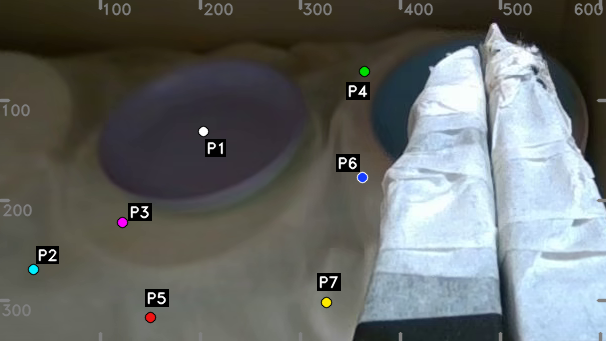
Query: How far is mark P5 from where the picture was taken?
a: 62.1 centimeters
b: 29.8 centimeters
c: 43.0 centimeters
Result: a
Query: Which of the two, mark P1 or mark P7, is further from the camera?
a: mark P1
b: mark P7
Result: a
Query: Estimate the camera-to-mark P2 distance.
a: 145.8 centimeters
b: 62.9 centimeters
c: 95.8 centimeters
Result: b
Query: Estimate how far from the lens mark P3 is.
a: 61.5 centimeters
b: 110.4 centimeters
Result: a
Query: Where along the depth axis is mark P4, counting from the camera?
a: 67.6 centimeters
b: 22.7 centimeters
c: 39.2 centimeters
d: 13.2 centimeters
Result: a
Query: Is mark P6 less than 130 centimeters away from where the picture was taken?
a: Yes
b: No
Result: a
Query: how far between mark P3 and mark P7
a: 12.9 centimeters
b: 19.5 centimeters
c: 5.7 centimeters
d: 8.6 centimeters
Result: b
